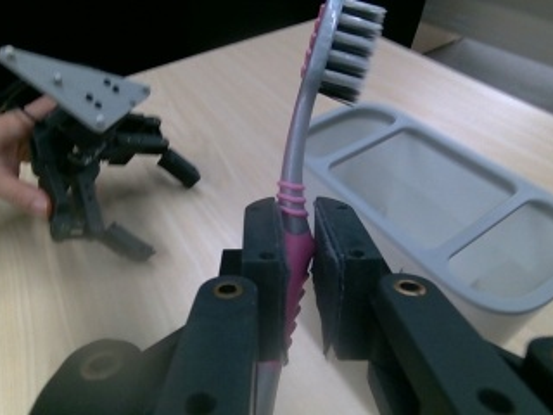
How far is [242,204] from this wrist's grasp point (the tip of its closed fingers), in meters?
0.236

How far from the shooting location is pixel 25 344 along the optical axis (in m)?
0.258

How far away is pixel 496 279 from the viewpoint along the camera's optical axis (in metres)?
0.218

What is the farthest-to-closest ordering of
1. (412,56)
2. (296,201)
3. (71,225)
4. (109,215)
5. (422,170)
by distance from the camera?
(412,56) → (109,215) → (71,225) → (422,170) → (296,201)

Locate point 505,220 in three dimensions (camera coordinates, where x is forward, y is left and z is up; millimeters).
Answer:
(188, -112, -6)

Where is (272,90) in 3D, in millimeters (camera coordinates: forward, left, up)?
(494, 6, 154)

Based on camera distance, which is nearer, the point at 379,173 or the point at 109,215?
the point at 379,173

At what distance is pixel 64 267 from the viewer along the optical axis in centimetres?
30.4

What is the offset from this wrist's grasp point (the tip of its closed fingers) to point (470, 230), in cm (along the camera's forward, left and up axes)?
(5.7, -8.2, -0.4)

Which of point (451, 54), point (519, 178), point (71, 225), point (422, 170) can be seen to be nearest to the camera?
point (519, 178)

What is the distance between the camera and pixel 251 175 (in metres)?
0.374

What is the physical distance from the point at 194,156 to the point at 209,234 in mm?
115

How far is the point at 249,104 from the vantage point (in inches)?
18.56

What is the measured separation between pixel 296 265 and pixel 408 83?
0.459m

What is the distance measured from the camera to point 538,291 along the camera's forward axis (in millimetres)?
147

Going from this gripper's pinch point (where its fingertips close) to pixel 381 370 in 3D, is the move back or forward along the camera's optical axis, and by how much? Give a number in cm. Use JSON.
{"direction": "back", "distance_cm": 3.9}

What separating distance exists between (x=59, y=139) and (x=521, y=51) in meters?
1.723

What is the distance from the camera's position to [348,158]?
0.708 ft

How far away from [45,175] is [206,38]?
100.9 centimetres

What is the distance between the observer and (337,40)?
93 millimetres

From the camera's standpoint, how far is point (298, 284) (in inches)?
3.77

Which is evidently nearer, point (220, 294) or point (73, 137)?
point (220, 294)

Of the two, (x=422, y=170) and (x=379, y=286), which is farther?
(x=422, y=170)

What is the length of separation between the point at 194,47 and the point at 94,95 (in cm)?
98.4

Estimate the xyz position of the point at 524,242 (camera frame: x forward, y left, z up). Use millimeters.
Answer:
(194, -125, -18)

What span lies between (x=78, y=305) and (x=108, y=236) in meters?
0.058

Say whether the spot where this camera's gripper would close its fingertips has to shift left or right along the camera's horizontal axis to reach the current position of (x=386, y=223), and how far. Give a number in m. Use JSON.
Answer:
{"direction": "right", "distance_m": 0.045}
